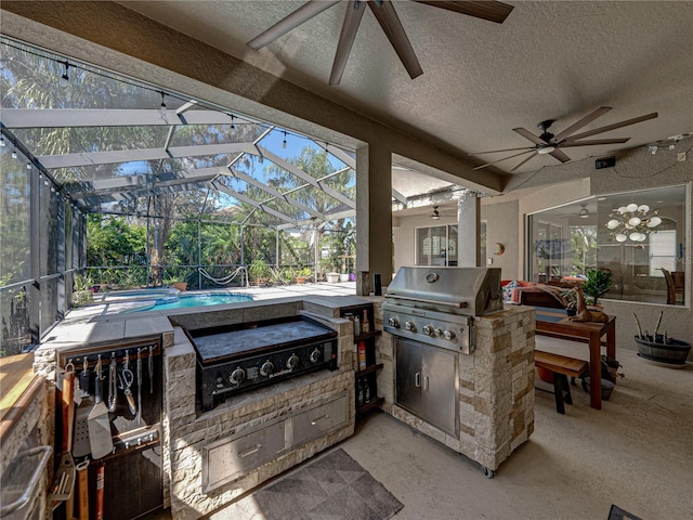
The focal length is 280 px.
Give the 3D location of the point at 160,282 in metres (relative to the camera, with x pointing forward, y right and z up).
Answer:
(7.73, -5.17, -0.62)

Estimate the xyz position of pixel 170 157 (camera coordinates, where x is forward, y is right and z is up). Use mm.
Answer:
(4633, -2937, 1708)

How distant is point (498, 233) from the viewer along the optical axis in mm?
7172

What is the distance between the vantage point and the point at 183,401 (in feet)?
4.86

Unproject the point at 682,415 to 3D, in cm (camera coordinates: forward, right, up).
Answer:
(250, 303, -140)

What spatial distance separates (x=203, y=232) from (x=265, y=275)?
2.36m

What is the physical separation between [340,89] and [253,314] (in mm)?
2142

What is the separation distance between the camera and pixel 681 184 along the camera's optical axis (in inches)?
151

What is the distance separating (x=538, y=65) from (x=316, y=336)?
2775 millimetres

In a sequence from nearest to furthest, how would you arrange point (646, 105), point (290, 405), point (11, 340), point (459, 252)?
1. point (290, 405)
2. point (11, 340)
3. point (646, 105)
4. point (459, 252)

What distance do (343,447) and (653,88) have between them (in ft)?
13.6

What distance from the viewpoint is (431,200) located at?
625cm

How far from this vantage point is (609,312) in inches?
175

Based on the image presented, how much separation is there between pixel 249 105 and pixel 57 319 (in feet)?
14.1

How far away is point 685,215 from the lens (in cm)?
381

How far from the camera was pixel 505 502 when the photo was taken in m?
1.64

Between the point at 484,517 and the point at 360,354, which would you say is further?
the point at 360,354

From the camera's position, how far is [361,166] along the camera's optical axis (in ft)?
10.1

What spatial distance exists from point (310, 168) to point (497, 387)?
5206 mm

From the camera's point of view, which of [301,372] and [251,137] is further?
[251,137]

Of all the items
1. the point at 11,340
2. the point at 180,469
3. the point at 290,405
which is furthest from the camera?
the point at 11,340

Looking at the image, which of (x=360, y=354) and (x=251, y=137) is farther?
(x=251, y=137)

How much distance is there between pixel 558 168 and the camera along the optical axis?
4.79 meters
